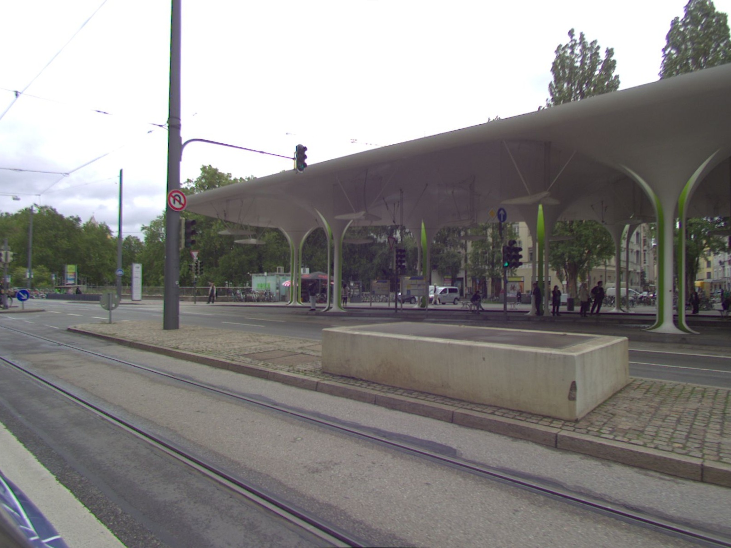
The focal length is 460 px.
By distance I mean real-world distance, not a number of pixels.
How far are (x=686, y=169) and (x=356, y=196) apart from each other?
572 inches

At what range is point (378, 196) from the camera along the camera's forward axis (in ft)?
81.7

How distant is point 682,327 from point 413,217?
61.4ft

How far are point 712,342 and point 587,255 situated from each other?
3478 cm

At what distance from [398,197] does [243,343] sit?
58.2 feet

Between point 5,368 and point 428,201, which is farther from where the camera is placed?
point 428,201

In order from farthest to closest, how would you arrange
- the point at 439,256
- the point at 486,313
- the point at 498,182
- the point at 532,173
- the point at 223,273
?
the point at 223,273
the point at 439,256
the point at 486,313
the point at 498,182
the point at 532,173

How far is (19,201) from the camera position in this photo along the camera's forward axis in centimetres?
4557

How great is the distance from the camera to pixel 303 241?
3615 centimetres

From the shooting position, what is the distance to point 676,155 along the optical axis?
14036mm

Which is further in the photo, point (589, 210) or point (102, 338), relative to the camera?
point (589, 210)

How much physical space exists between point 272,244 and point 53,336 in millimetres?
59967

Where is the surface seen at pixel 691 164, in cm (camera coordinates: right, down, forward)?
(1024, -336, 1409)

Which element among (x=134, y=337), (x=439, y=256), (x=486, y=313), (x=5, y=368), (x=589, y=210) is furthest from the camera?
(x=439, y=256)

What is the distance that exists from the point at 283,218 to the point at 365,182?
12.5m

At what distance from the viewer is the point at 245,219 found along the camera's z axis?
111 ft

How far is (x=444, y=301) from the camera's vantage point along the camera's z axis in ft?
146

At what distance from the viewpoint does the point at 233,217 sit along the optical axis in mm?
32979

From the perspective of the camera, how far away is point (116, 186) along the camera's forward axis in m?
42.7

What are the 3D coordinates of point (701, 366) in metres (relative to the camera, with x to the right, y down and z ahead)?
(6.09, 1.64, 8.12)

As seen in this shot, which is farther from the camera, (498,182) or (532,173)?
(498,182)

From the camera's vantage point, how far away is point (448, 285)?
59.7 meters

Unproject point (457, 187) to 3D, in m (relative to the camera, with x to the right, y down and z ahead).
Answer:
(5.05, -4.67, 25.00)
